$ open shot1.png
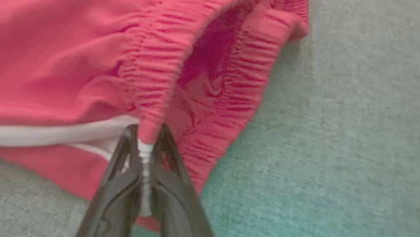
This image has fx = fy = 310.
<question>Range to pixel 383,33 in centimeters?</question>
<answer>17.5 cm</answer>
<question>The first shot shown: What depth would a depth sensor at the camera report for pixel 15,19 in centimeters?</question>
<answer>10.8 cm</answer>
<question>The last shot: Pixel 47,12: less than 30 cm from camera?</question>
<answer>Yes</answer>
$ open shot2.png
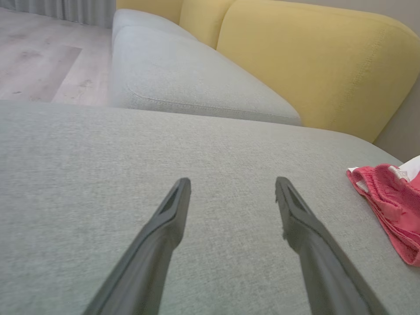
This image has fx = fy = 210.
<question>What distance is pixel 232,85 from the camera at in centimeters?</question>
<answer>64.5 cm</answer>
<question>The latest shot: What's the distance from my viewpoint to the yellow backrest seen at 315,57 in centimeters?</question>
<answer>70.3 cm</answer>
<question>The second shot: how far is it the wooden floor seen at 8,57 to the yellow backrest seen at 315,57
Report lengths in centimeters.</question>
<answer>175.5 cm</answer>
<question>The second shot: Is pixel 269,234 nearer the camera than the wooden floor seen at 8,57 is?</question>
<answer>Yes</answer>
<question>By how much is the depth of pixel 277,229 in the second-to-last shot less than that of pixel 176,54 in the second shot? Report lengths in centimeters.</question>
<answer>67.6 cm</answer>
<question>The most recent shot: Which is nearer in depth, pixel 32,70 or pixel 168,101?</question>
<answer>Pixel 168,101</answer>
